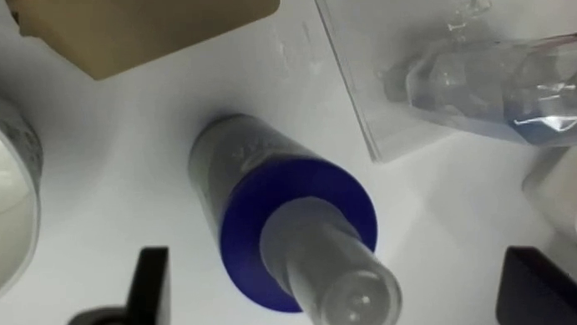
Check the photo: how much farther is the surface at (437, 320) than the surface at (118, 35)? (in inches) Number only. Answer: 5
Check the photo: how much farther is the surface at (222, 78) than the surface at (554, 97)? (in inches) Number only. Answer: 3
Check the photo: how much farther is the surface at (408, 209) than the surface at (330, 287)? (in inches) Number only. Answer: 8
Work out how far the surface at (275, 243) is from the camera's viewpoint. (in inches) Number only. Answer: 7
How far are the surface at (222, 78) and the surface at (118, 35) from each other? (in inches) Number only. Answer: 3
